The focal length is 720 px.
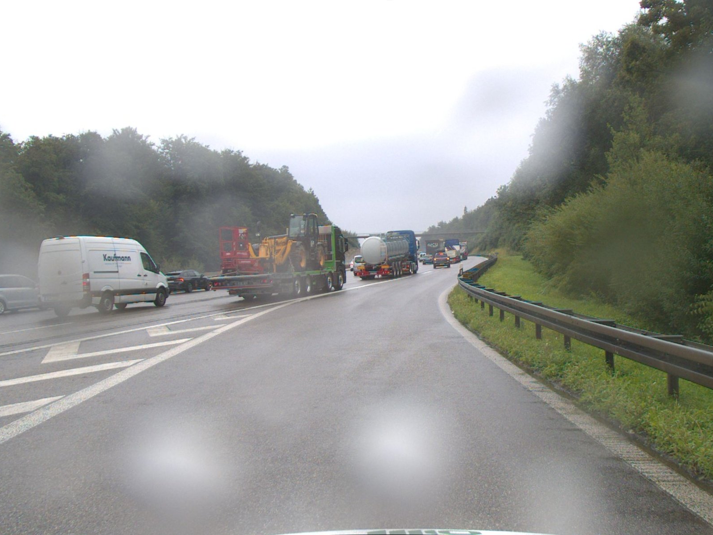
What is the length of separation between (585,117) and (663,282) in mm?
30963

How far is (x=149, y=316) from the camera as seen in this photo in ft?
75.3

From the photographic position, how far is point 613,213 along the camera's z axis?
19568 millimetres

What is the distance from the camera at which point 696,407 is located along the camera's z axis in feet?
22.7

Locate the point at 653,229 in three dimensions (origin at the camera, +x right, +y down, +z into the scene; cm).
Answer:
(720, -87, 1721)

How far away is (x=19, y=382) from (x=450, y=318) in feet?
40.1

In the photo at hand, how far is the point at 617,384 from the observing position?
784cm

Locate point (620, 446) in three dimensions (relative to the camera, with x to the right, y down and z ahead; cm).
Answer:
(225, 145, 607)

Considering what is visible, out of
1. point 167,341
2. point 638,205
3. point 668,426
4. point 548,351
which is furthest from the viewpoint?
point 638,205

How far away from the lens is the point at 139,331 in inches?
676

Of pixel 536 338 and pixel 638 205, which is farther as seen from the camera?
pixel 638 205

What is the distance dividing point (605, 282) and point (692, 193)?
973 centimetres

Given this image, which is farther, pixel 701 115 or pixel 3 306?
pixel 3 306

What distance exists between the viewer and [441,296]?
99.7 feet

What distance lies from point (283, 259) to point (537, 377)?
73.7ft

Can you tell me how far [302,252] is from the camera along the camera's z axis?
106ft

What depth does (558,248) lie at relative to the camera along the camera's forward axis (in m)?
31.9

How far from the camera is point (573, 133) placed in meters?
48.3

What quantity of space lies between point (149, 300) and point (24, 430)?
22.0 m

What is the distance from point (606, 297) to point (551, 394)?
20.3 metres

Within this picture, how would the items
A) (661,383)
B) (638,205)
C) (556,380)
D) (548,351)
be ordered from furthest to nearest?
(638,205)
(548,351)
(556,380)
(661,383)

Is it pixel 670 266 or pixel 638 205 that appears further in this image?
pixel 638 205

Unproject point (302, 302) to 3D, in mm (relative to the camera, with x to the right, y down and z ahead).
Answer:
(-1973, 1237, 26698)
